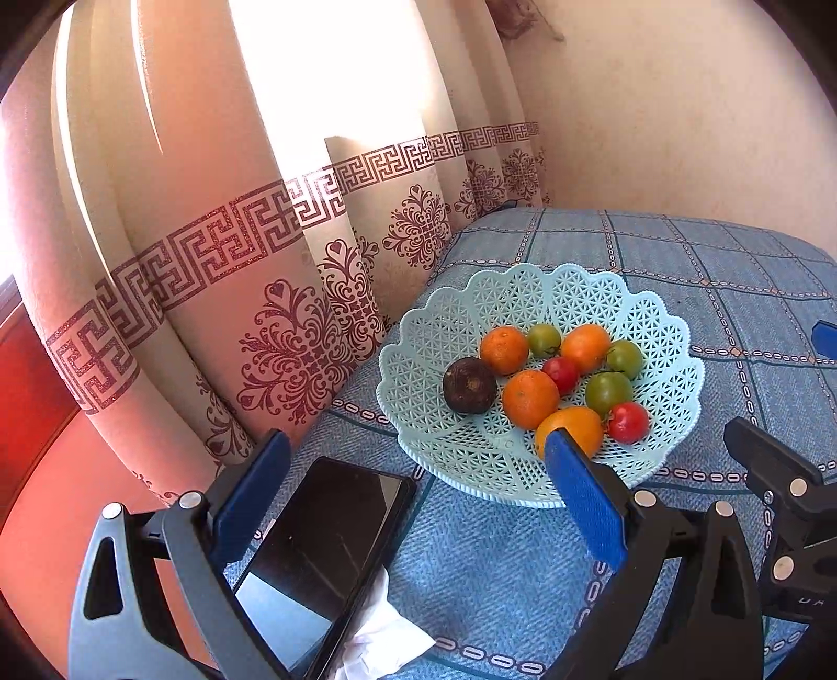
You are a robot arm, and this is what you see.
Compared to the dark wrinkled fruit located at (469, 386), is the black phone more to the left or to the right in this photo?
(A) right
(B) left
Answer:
(B) left
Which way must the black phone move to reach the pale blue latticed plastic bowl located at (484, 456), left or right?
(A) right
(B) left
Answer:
(A) right
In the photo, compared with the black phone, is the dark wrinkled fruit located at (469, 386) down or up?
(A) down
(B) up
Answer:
(B) up
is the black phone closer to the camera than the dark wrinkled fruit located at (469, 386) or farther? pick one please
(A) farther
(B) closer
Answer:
(B) closer
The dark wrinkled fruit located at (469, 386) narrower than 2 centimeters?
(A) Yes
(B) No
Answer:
(B) No
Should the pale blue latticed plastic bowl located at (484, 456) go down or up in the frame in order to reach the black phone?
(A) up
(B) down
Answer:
(B) down
